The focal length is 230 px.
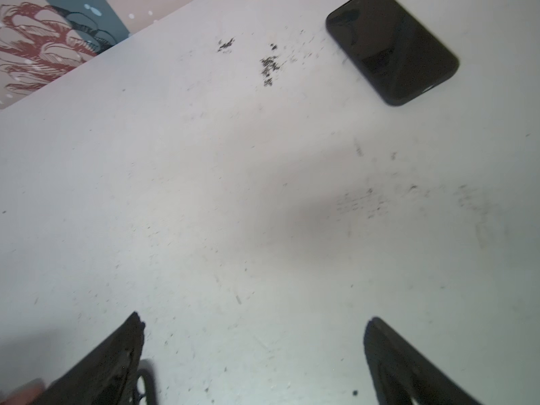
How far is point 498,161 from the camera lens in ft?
0.70

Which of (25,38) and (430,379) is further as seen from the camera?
(25,38)

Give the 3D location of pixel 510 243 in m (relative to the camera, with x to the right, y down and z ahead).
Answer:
(0.190, 0.030, 0.195)

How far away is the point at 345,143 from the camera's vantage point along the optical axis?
251mm

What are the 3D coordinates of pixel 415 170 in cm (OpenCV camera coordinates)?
(13.8, -2.9, 22.7)

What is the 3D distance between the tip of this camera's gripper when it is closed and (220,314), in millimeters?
153

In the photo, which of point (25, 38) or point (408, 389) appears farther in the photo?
point (25, 38)

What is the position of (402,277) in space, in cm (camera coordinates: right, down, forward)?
(11.2, 6.0, 20.5)

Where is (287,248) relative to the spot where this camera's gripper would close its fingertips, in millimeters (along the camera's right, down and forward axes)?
(25, -5, 139)

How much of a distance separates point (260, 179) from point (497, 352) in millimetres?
233

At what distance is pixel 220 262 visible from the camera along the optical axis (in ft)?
0.81

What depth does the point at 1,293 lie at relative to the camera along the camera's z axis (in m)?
0.31

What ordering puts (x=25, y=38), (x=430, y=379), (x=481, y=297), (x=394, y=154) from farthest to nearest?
(x=25, y=38), (x=394, y=154), (x=481, y=297), (x=430, y=379)

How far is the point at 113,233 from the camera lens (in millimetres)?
293

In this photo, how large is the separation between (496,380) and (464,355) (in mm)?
20

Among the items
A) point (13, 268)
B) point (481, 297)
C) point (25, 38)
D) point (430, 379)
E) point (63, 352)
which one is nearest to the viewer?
point (430, 379)

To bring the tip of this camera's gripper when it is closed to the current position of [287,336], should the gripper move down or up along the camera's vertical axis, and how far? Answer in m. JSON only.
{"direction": "down", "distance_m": 0.066}

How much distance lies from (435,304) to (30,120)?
2.290 feet

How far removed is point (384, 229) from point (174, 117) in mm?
304

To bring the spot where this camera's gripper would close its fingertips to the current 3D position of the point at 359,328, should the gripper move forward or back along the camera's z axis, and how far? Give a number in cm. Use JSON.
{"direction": "forward", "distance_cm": 10.6}

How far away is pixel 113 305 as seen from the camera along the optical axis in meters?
0.26

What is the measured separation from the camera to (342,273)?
21.6 cm

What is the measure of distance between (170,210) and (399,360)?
267 mm

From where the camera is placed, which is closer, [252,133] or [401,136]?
[401,136]

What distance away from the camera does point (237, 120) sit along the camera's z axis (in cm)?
29.5

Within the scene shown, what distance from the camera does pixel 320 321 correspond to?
20.9 cm

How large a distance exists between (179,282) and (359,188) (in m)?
0.21
